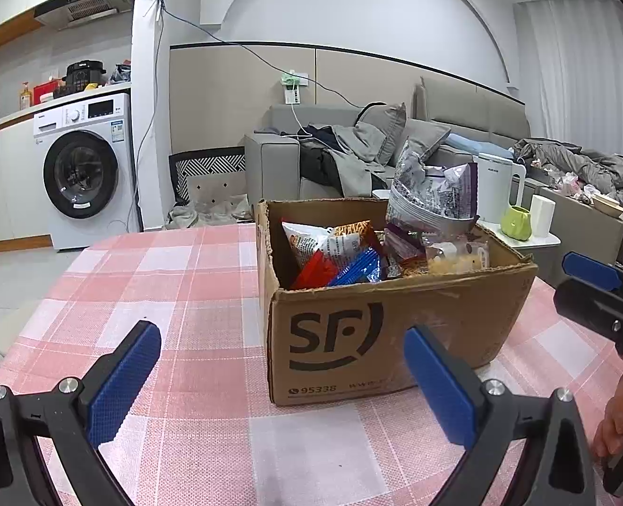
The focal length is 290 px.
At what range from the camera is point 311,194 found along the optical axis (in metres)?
1.425

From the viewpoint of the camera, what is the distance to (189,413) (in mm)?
181

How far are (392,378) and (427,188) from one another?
0.155 meters

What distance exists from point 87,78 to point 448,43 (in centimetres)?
297.5

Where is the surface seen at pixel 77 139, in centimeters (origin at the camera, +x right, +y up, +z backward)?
(-121.2, 58.9, -106.8)

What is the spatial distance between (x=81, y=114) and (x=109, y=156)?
1.022 feet

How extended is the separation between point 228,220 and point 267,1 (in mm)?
1677

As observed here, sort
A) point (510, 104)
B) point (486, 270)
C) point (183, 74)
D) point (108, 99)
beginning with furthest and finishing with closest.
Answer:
point (510, 104) > point (183, 74) > point (108, 99) > point (486, 270)

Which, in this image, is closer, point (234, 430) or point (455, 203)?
point (234, 430)

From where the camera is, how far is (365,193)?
4.556 feet

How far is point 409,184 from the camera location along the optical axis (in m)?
0.232

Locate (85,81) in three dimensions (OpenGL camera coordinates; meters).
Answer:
(-1.370, 1.060, -1.147)

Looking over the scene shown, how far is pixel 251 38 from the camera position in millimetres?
1623

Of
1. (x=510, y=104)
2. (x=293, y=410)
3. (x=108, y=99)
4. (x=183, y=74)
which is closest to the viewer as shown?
(x=293, y=410)

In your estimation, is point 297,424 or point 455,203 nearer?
point 297,424

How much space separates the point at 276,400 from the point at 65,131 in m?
1.688

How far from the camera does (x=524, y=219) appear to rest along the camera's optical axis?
0.703 metres

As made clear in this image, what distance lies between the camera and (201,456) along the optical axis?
150 mm

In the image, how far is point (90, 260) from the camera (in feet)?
1.227

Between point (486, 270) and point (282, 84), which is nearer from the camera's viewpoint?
point (486, 270)

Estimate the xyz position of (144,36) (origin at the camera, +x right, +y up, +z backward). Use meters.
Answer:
(-0.831, 1.125, -0.998)

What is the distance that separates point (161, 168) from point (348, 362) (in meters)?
1.644

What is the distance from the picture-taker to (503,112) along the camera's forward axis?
2.309m
